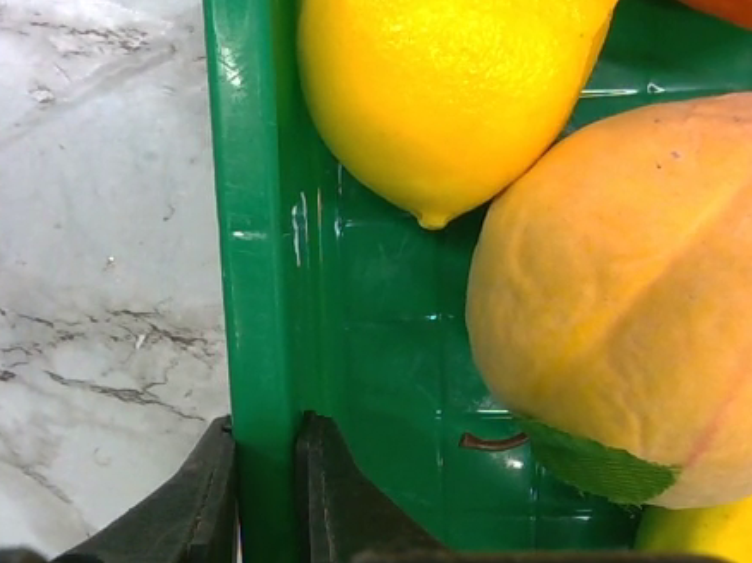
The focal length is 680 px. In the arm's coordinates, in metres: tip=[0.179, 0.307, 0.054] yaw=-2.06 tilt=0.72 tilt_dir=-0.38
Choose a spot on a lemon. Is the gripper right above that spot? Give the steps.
Lemon: pixel (443, 50)
Spot straight below the gripper: (282, 436)
Gap right in the image ≈ 0.031 m
Gap up in the image ≈ 0.073 m
Image right, in the arm's axes = (cos(yaw), sin(yaw)) = (cos(-2.06), sin(-2.06)) = (-0.470, -0.883)
Image up, in the arm's axes = (-sin(yaw), cos(yaw)) = (0.883, -0.470)
Move = gap right × image right + gap up × image up = 0.031 × (-0.470, -0.883) + 0.073 × (0.883, -0.470) = (0.050, -0.062) m
New position = tip + move = (0.179, 0.307) + (0.050, -0.062) = (0.229, 0.245) m
Distance to move = √(0.050² + (-0.062)²) = 0.080 m
Lined up (within 0.02 m)? 0.080 ≥ 0.02, so no
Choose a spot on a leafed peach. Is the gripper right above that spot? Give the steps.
Leafed peach: pixel (665, 290)
Spot straight below the gripper: (282, 436)
Gap right in the image ≈ 0.067 m
Gap up in the image ≈ 0.033 m
Image right, in the arm's axes = (cos(yaw), sin(yaw)) = (cos(-2.06), sin(-2.06)) = (-0.470, -0.883)
Image up, in the arm's axes = (-sin(yaw), cos(yaw)) = (0.883, -0.470)
Move = gap right × image right + gap up × image up = 0.067 × (-0.470, -0.883) + 0.033 × (0.883, -0.470) = (-0.002, -0.075) m
New position = tip + move = (0.179, 0.307) + (-0.002, -0.075) = (0.177, 0.232) m
Distance to move = √((-0.002)² + (-0.075)²) = 0.075 m
Lined up (within 0.02 m)? 0.075 ≥ 0.02, so no
